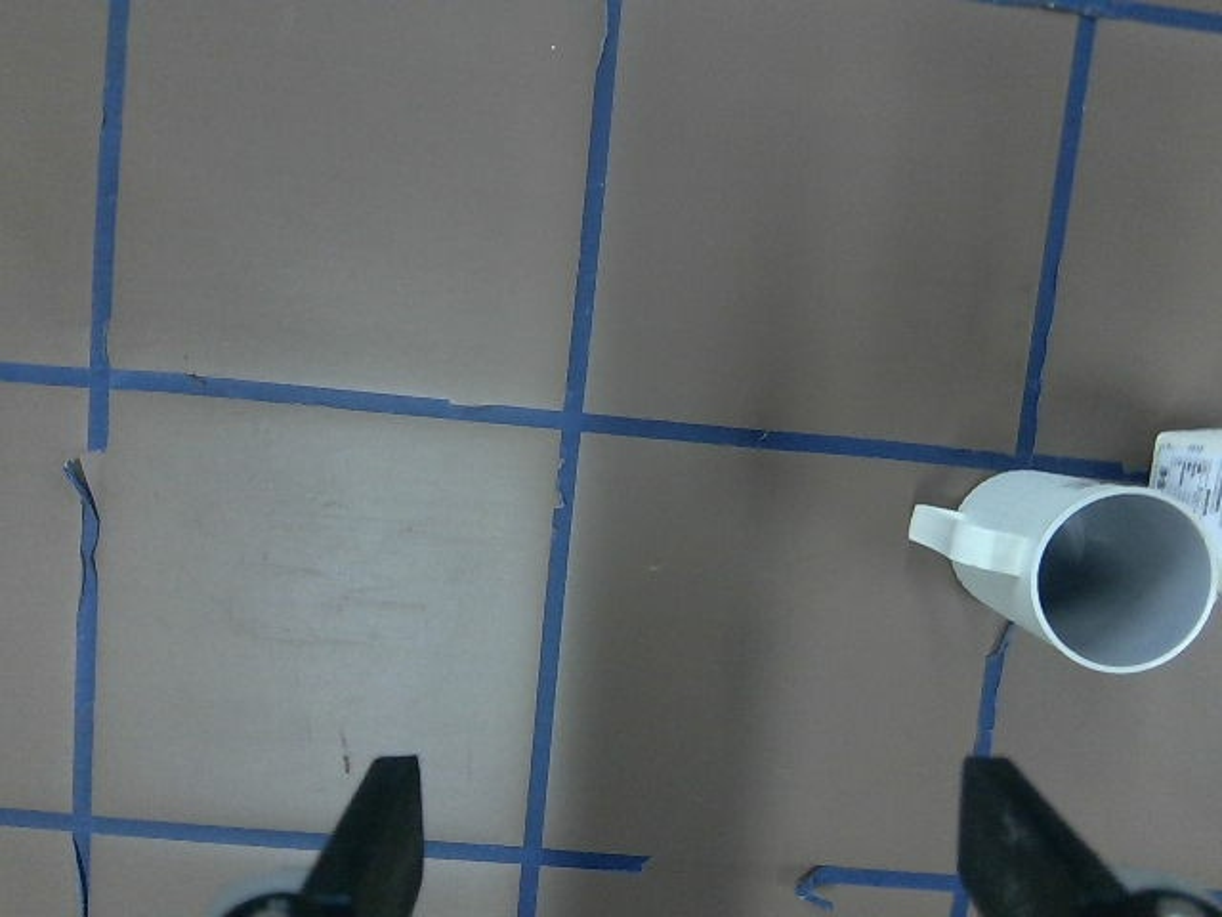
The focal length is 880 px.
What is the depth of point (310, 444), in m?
0.447
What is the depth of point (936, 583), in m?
0.465
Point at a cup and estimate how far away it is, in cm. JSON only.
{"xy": [1100, 568], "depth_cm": 44.2}
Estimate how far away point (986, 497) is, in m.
0.431
